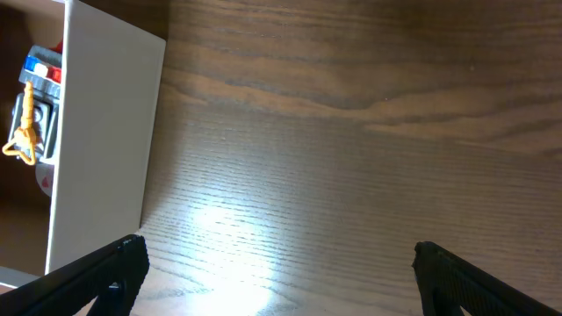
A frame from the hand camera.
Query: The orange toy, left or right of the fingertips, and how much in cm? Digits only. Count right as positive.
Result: -17.8
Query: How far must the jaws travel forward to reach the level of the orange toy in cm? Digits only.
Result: 11.1
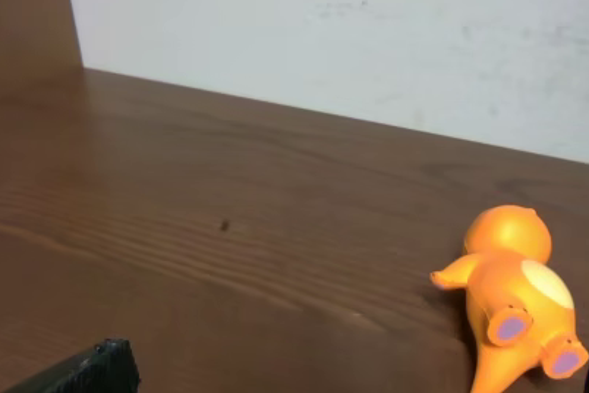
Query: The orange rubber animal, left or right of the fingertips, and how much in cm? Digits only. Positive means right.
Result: 9.5
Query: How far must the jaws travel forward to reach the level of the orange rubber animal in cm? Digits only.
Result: 14.3
